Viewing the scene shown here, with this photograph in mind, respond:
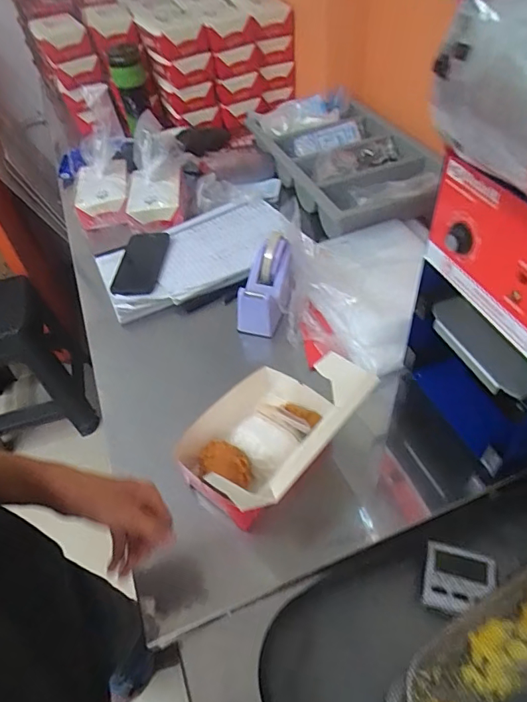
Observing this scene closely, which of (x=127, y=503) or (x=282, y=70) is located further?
(x=282, y=70)

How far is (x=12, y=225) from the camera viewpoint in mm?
1858

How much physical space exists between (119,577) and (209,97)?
4.527ft

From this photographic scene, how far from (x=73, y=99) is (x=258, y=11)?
2.043 ft

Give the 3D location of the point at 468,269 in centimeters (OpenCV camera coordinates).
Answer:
(21.6, -8.6, 49.4)

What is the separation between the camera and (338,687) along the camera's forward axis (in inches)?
18.49

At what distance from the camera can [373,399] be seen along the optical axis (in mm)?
704

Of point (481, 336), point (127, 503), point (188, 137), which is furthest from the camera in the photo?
point (188, 137)

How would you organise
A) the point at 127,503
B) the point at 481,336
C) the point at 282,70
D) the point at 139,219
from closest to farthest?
the point at 127,503 < the point at 481,336 < the point at 139,219 < the point at 282,70

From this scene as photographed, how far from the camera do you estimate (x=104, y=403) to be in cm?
178.0

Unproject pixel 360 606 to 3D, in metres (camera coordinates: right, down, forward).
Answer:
(0.104, 0.274, 0.503)

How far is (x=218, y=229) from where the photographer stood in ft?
3.196

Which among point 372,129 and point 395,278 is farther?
point 372,129

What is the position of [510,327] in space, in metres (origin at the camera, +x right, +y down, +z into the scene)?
(0.233, -0.022, 0.443)

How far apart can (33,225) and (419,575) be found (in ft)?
6.277

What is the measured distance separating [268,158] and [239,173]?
4.30 inches

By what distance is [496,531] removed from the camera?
1.767 ft

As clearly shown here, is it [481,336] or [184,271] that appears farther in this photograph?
[184,271]

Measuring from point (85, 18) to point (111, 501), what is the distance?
158.8 centimetres

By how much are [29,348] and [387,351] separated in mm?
1221

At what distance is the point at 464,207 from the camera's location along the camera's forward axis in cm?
48.0

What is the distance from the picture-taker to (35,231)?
1.892 meters

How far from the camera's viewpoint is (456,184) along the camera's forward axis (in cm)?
47.3
